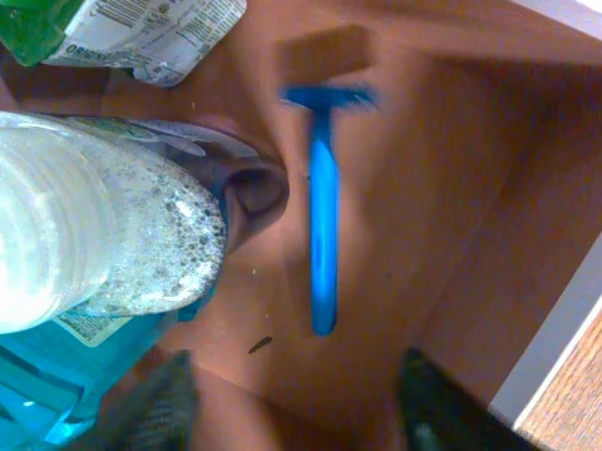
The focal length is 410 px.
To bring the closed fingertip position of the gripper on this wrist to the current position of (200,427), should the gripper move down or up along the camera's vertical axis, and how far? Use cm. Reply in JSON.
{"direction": "down", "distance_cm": 5.6}

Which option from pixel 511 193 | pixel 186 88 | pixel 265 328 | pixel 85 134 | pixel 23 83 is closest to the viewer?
pixel 85 134

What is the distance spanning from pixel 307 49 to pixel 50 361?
15.1cm

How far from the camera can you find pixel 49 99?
16.3cm

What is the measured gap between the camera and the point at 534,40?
110 mm

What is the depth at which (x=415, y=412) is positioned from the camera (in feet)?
0.26

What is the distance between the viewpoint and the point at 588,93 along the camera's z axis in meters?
0.14

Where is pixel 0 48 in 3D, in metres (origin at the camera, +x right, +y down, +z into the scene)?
(-0.099, -0.059, 0.133)

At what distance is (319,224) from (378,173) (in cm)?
3.6

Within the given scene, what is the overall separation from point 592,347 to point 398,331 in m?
0.09

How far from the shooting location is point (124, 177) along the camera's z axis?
94 mm

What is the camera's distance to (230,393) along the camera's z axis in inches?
8.38

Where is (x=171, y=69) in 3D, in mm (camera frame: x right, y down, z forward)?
(-54, -64, 167)

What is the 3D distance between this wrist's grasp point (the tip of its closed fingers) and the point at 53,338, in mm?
60

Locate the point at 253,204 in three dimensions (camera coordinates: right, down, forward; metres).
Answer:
(-0.019, -0.008, 0.163)

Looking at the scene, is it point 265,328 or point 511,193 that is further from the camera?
point 265,328

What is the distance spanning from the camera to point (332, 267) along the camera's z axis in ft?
0.64

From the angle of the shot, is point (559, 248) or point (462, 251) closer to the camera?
point (559, 248)

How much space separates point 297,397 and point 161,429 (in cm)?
16.0

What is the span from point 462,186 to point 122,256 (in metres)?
0.14

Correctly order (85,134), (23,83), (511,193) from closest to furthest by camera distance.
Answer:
(85,134) < (23,83) < (511,193)

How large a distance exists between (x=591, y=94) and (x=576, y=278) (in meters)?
0.07

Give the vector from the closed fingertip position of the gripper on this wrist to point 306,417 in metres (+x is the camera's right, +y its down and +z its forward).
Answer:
(0.004, 0.071, 0.125)

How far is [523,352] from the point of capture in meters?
0.11

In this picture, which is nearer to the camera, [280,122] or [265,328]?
[280,122]

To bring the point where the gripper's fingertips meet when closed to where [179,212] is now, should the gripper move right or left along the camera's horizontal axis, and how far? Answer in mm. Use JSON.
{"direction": "left", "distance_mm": 29}

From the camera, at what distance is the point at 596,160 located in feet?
0.38
